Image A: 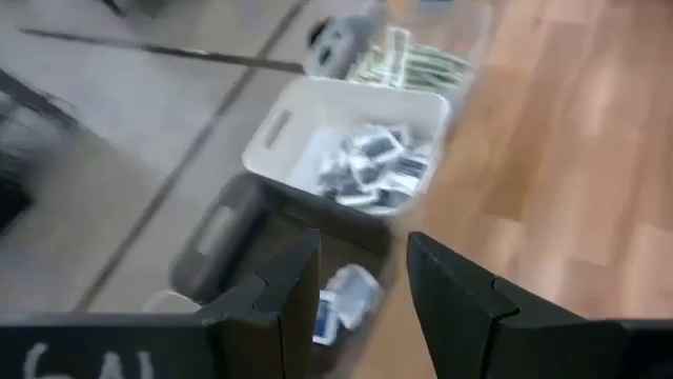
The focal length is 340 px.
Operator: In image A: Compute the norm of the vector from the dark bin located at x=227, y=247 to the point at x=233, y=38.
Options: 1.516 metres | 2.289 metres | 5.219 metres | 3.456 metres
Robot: 2.289 metres
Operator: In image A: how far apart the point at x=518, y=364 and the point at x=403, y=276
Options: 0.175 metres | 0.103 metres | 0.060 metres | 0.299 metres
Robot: 0.299 metres
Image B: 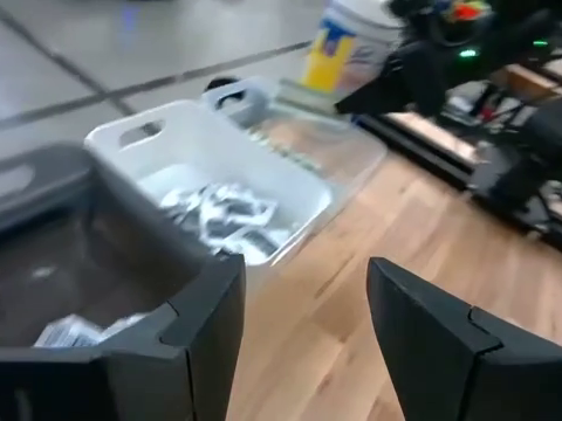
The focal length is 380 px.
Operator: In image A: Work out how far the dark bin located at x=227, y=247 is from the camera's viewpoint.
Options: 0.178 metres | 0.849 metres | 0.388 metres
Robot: 0.388 metres
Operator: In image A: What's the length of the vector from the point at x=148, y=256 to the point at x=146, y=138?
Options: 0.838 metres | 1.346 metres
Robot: 0.838 metres
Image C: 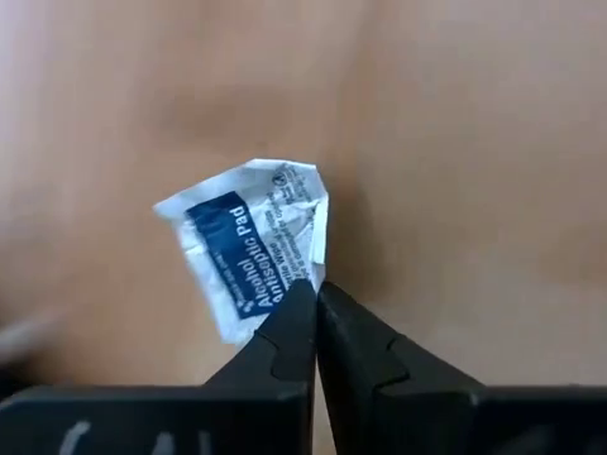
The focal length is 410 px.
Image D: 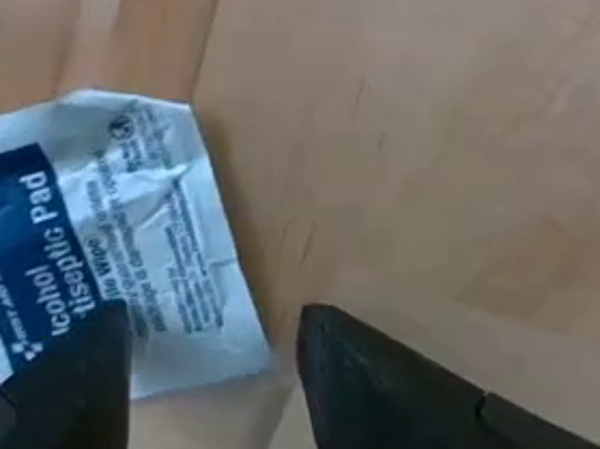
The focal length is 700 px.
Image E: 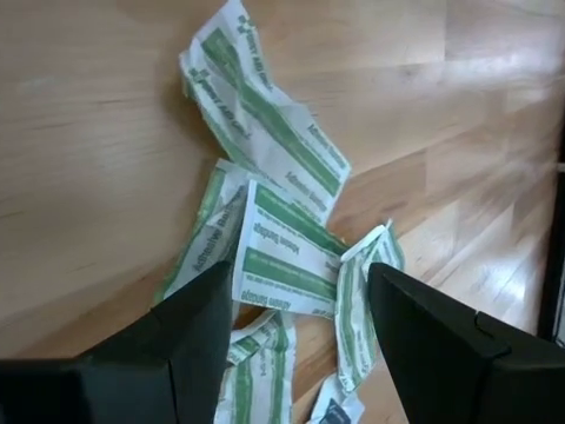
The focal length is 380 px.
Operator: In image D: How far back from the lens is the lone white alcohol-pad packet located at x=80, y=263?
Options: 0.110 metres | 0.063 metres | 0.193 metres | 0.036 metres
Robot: 0.110 metres
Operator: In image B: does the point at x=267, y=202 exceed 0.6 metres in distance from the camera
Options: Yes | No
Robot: No
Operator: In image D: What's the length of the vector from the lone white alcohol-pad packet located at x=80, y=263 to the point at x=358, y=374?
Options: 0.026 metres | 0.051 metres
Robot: 0.051 metres
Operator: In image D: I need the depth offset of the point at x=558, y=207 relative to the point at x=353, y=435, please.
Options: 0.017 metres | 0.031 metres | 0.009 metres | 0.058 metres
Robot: 0.031 metres
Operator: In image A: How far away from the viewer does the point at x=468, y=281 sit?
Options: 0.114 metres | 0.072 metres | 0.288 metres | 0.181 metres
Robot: 0.072 metres
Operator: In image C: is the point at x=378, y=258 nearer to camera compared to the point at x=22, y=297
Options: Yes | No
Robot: Yes
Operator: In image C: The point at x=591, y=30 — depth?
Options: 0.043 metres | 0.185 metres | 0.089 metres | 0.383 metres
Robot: 0.089 metres
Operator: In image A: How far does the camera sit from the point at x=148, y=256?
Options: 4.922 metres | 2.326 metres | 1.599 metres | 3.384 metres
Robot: 1.599 metres
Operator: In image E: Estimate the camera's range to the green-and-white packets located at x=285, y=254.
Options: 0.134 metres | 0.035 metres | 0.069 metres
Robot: 0.134 metres
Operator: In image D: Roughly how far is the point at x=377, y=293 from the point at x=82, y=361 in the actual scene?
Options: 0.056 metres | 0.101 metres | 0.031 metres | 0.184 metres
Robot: 0.056 metres
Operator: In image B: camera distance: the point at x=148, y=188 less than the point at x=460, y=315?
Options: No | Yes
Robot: No
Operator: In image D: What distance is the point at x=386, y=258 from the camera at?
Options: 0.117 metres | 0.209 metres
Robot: 0.117 metres
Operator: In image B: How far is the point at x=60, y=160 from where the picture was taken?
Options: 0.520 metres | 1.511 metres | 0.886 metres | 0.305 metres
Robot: 0.305 metres
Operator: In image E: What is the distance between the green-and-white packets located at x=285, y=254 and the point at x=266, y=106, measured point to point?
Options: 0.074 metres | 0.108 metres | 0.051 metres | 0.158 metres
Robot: 0.051 metres
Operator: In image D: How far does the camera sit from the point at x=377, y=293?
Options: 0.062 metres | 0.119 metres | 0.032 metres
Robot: 0.119 metres
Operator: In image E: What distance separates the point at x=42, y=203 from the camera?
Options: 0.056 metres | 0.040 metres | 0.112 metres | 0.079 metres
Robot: 0.079 metres
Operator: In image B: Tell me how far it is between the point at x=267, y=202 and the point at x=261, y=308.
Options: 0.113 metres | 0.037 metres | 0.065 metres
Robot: 0.113 metres
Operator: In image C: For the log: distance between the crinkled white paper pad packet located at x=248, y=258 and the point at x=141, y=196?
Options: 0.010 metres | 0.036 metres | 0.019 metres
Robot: 0.036 metres
